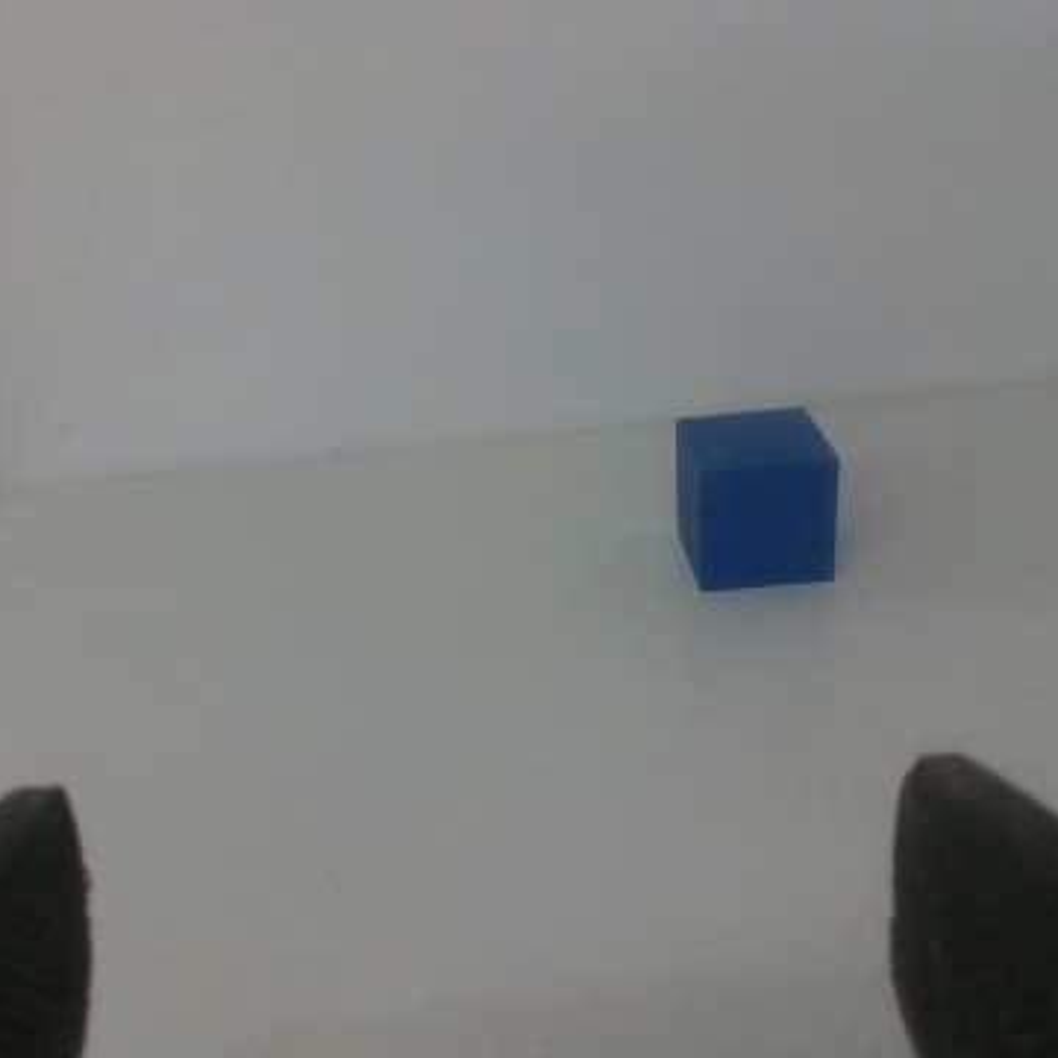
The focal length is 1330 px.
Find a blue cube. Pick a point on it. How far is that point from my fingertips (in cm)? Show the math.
Where the fingertips would meet: at (514, 855), depth ≈ 11.9 cm
Blue cube: at (756, 459), depth ≈ 47.8 cm
Forward = object depth − fingertip depth = 47.8 − 11.9 = 35.9 cm
Right of the fingertips ≈ 9.9 cm
Down from the fingertips ≈ -5.6 cm
Total distance = √(forward² + right² + down²) = √(35.9² + 9.9² + (-5.6)²) = 37.7 cm
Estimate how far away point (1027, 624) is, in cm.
45.5
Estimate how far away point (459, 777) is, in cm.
41.0
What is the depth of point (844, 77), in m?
0.571
